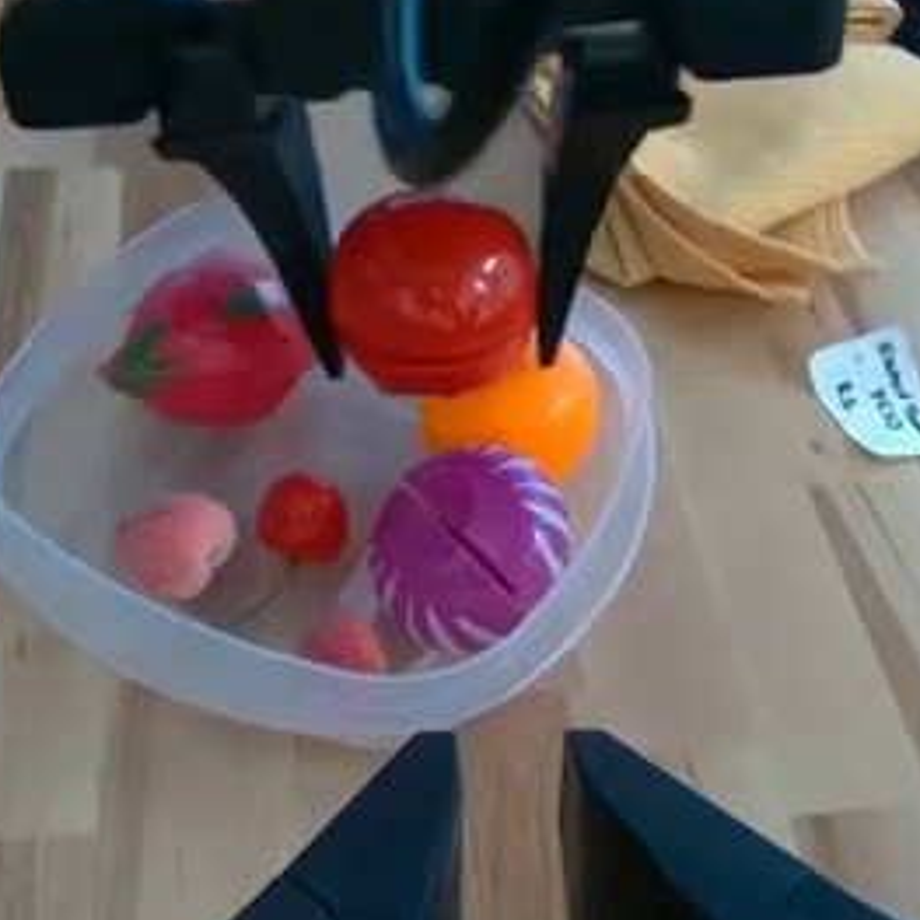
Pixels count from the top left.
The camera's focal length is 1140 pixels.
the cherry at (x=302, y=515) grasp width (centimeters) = 2.6
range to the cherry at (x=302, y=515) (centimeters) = 32.0
